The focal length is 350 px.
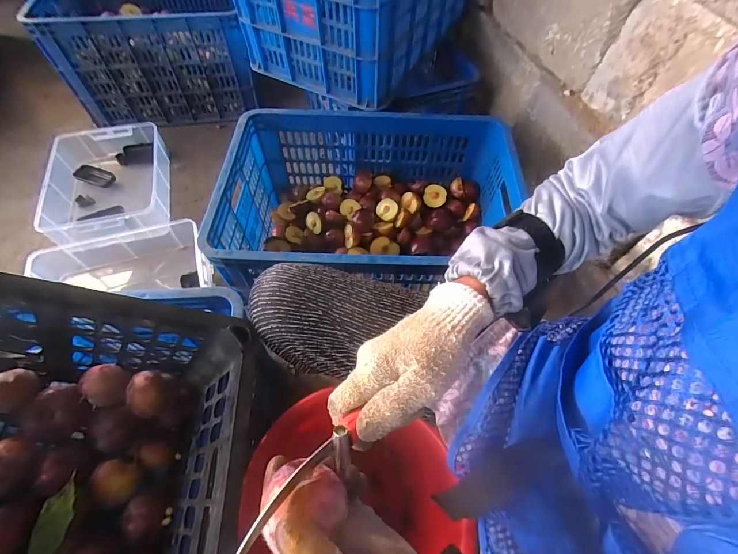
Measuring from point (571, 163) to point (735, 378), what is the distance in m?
0.24

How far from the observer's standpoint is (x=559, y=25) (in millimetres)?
680

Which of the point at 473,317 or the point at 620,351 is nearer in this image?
the point at 620,351

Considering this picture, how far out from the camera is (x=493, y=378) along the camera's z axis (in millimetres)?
363

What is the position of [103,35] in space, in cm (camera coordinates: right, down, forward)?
(-70.6, -64.2, 92.8)

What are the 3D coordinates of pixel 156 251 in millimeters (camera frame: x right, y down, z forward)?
(-542, -64, 890)

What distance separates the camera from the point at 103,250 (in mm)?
851

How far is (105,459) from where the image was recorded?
448 millimetres

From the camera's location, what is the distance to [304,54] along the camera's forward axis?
718mm

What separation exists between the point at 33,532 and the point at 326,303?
1.311 ft

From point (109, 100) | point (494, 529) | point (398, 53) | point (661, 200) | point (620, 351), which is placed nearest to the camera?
point (620, 351)

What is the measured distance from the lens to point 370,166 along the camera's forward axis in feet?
2.76

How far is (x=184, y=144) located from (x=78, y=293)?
0.96 metres

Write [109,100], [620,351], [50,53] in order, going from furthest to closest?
1. [109,100]
2. [50,53]
3. [620,351]

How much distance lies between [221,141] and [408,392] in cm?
116.8

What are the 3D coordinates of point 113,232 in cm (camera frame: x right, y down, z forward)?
(-61.4, -10.6, 83.9)

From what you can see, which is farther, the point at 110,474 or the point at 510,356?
the point at 110,474

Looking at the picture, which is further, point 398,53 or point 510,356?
point 398,53

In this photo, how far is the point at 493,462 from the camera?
1.012 feet

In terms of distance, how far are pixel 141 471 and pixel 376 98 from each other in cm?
74.4

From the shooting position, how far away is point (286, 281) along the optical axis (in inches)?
14.47

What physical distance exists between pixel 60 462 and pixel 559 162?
96.4 cm

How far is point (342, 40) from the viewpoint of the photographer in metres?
0.65
